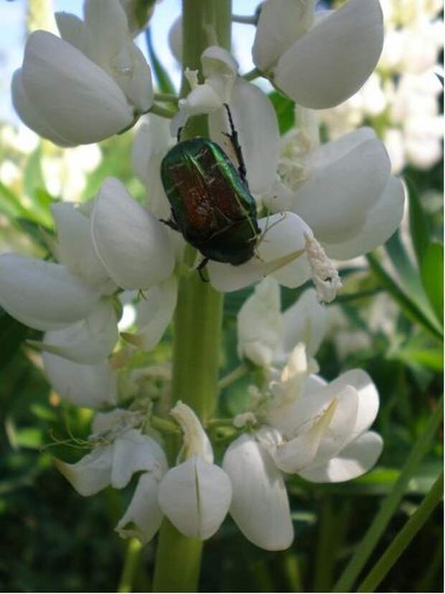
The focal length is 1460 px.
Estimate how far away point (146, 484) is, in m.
0.188
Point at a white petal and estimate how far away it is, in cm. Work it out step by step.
Position in the image: (258, 495)
Edge pixels: (240, 437), (277, 550)
Span in the image = √((277 - 240)² + (550 - 437)²) = 119 px
Actual span ≈ 1.6 cm
Depth = focal length · actual span / span in the image = 1460 · 1.6 / 119 = 19.6 cm
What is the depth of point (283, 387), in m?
0.200
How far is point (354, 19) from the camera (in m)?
0.179
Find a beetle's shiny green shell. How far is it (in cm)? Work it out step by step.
Position in the image: (209, 201)
Edge pixels: (179, 142), (241, 263)
Span in the image = √((241 - 179)² + (263 - 142)²) = 136 px
Actual span ≈ 1.6 cm
Depth = focal length · actual span / span in the image = 1460 · 1.6 / 136 = 17.2 cm
